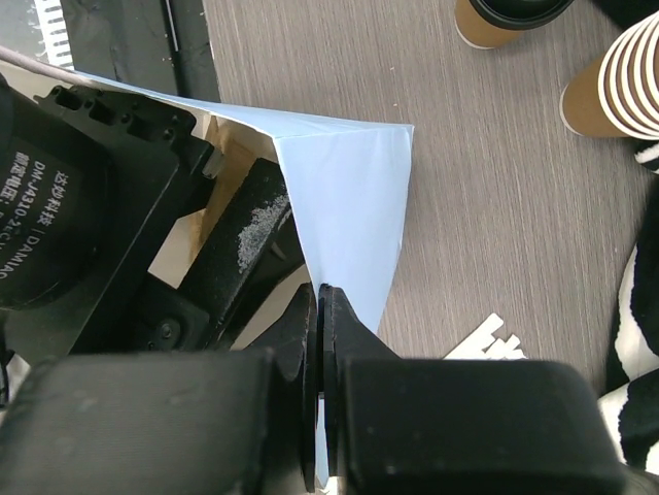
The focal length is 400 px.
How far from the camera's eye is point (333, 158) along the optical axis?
0.522ft

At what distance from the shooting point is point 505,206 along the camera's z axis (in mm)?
405

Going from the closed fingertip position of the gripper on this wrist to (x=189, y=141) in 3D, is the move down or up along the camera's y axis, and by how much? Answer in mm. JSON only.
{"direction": "up", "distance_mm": 51}

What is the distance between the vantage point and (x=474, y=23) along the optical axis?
1.096 ft

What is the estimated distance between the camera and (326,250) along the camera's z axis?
15.6 cm

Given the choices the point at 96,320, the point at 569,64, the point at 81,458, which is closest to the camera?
the point at 81,458

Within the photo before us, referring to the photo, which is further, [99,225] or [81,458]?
[99,225]

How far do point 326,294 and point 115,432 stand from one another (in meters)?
0.102

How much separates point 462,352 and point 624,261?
0.612 ft

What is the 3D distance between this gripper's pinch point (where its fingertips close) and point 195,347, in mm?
49

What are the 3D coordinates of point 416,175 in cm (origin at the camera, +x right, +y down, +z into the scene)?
(8.6, -7.2, 40.6)

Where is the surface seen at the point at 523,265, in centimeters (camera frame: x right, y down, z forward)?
(19.8, 1.9, 41.2)

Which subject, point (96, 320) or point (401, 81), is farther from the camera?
point (401, 81)

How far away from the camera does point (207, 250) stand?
5.33 inches

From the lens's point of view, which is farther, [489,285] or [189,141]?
[489,285]

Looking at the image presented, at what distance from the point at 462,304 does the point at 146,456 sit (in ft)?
1.386

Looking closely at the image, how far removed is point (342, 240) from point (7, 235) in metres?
0.114

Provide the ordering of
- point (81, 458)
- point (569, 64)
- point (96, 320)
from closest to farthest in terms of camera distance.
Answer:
point (81, 458) → point (96, 320) → point (569, 64)

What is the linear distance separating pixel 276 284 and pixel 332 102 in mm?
282

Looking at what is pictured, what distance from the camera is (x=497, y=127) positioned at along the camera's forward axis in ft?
1.296

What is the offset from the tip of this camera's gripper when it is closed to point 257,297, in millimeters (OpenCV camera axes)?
(-26, 2, 11)

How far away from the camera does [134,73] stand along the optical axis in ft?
1.333

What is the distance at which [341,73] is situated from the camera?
39.7cm

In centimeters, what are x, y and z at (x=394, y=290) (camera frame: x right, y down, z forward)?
(6.7, 4.5, 42.3)

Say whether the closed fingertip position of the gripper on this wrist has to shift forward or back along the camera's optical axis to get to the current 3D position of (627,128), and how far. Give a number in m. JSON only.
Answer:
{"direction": "forward", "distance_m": 0.153}

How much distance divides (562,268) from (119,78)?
1.614 feet

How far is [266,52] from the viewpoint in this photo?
0.399 metres
